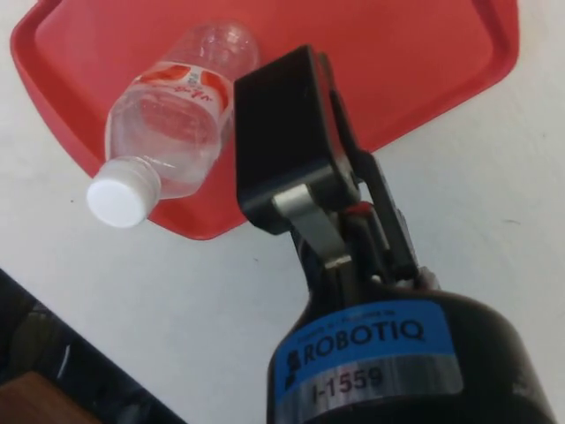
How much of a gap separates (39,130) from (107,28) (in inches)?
5.38

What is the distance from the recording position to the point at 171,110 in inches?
11.95

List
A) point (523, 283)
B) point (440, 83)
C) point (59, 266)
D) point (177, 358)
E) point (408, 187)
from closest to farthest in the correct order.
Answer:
point (440, 83), point (408, 187), point (523, 283), point (59, 266), point (177, 358)

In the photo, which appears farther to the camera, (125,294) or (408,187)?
(125,294)

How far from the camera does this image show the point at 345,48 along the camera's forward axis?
1.404 feet

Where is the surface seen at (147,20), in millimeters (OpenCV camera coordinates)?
(-111, -163, 442)

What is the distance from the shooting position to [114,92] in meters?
0.485

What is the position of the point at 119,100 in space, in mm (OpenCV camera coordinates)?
(-94, -69, 308)

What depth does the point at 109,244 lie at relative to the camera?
23.63 inches

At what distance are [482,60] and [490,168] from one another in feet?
0.322

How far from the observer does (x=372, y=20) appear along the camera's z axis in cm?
41.3

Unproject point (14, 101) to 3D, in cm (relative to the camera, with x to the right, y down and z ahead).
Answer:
(-25.3, -11.3, 51.0)

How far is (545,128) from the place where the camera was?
44.1 centimetres

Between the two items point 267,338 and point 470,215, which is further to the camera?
point 267,338

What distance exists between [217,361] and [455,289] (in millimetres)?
314

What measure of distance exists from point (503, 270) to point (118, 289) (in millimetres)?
428

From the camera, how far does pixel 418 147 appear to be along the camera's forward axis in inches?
18.50

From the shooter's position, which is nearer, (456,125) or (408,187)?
(456,125)

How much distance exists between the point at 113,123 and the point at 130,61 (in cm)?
19.1

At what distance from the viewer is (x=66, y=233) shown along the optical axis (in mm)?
600

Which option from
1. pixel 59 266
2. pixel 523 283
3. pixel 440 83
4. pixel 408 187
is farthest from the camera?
pixel 59 266

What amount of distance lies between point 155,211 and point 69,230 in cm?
12.9

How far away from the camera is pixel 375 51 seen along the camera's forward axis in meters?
0.426
